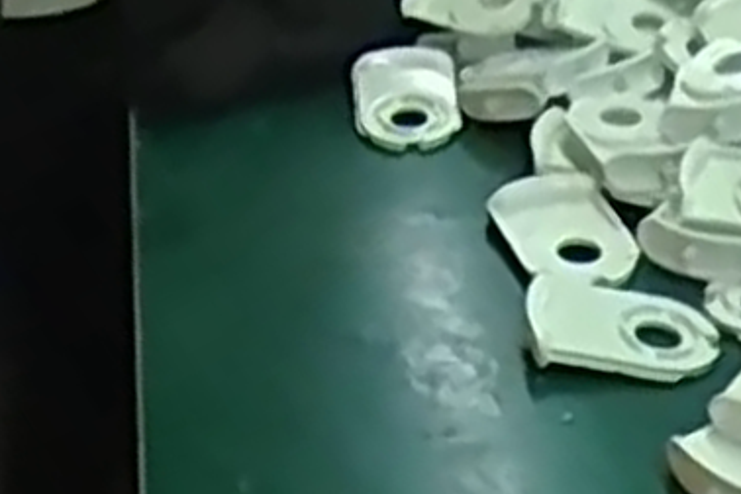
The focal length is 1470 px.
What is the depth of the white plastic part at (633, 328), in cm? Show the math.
Opposite edges: (525, 317), (719, 345)
True span ≈ 8.7 cm
Apparent span = √((719 − 525)² + (345 − 317)²) = 196 px
Distance = focal length × true span / apparent span = 1470 × 8.7 / 196 = 65.2 cm
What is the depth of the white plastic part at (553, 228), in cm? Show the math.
Opposite edges: (495, 228), (627, 228)
True span ≈ 6.4 cm
Apparent span = 627 − 495 = 132 px
Distance = focal length × true span / apparent span = 1470 × 6.4 / 132 = 71.3 cm
